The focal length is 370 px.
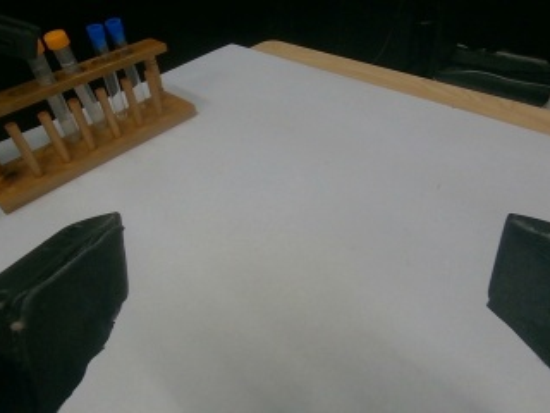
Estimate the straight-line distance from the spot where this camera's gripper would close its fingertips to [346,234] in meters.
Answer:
0.21

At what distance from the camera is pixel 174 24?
92.7 centimetres

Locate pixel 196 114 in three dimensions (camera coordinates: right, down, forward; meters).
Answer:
(-0.101, -0.119, 0.480)

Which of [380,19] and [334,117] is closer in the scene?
[334,117]

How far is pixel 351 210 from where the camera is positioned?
1.093 feet

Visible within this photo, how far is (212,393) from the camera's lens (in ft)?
0.74

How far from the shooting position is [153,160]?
41.1 cm

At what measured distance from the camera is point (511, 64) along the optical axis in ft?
6.11

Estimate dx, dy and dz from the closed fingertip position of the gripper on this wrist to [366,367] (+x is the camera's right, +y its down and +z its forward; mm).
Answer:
(50, 93, 118)

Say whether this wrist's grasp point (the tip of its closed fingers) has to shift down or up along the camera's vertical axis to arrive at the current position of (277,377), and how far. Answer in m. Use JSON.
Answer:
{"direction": "down", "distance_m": 0.099}

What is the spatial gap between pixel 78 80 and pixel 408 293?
0.37 m

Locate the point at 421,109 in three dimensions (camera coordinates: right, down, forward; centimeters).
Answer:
(17.7, -11.7, 45.1)

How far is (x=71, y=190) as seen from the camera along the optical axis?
15.05 inches

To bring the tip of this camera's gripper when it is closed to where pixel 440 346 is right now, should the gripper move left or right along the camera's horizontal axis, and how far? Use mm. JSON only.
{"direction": "right", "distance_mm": 98}

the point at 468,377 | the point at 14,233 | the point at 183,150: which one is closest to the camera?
the point at 468,377

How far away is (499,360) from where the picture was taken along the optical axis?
0.748ft

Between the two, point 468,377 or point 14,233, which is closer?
point 468,377

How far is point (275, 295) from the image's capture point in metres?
0.27

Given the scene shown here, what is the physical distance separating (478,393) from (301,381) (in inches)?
4.00

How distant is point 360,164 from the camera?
381 millimetres

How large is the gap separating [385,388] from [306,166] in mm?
224

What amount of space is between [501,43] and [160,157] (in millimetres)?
2115

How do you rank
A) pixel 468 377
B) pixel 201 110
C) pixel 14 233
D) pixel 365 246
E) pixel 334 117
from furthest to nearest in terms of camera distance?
pixel 201 110, pixel 334 117, pixel 14 233, pixel 365 246, pixel 468 377

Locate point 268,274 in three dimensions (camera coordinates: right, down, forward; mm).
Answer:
(-5, 52, 288)

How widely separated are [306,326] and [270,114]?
0.953 feet

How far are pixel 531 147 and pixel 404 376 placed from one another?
0.29 m

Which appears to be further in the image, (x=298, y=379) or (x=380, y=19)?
(x=380, y=19)
